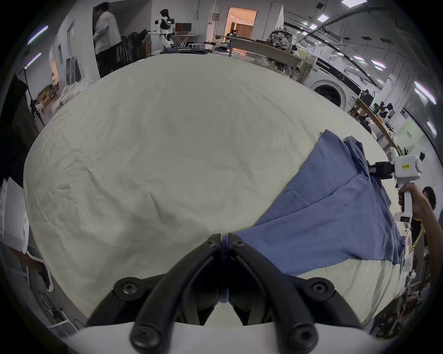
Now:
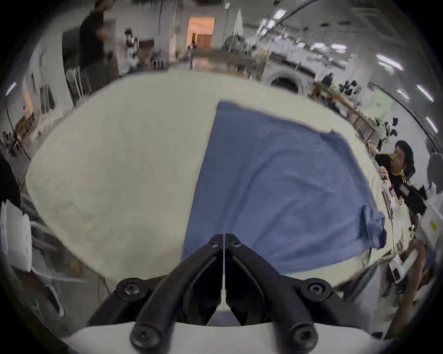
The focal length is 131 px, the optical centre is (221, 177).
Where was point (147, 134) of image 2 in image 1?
[169, 140]
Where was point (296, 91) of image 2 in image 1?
[338, 104]
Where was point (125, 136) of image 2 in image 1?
[135, 135]
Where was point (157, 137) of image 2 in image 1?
[184, 148]
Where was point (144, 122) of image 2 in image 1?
[168, 116]
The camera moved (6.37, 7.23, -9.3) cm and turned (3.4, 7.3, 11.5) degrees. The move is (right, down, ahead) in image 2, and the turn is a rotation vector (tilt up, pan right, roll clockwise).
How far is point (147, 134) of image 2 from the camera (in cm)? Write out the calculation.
Match in image 1: (169, 140)
Lens distortion: too large to triangulate
Estimated depth: about 25.9 cm
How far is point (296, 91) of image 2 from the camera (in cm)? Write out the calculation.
Match in image 1: (338, 104)
Lens distortion: too large to triangulate
Estimated depth: about 116.0 cm
